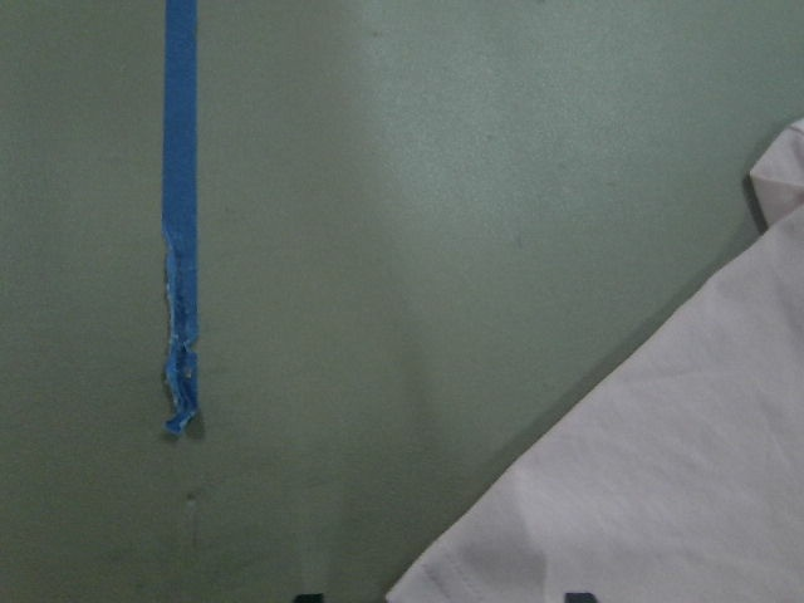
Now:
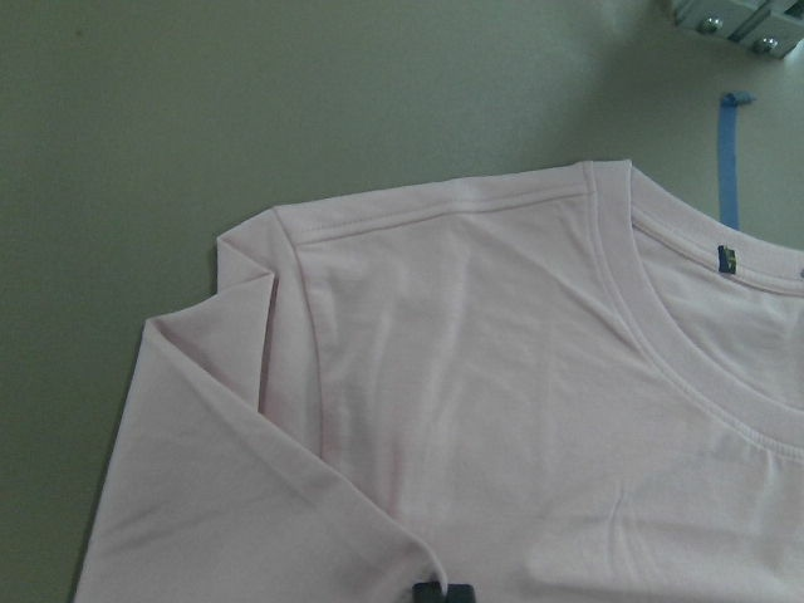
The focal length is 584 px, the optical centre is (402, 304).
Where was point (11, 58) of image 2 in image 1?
[493, 36]
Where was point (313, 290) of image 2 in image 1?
out of view
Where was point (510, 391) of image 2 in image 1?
out of view
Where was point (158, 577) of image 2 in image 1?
out of view
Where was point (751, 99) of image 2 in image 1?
out of view
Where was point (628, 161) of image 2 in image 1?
out of view
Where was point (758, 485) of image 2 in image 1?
out of view
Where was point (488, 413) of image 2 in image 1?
out of view
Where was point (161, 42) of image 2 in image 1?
out of view
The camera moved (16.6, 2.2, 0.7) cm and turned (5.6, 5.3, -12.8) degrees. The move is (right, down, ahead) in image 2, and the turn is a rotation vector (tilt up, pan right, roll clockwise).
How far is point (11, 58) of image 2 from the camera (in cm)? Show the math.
Match in image 1: (493, 36)
Lens distortion: small
With the camera's turn undone = (493, 36) rotated by (-5.6, -5.3, 12.8) degrees = (484, 124)
Parallax in x = 484 - 11 = 473 px
Pixels from centre = 484 - 402 = 82 px
Depth = (focal length · move right - pixels from centre · move ahead) / parallax = (584 · 16.6 - 82 · 0.7) / 473 = (9694.4 - 57.4) / 473 = 9637 / 473 = 20.4 cm
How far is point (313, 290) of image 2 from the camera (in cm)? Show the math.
Match in image 1: out of view, so can't triangulate
Depth by eye ≈ 20.7 cm
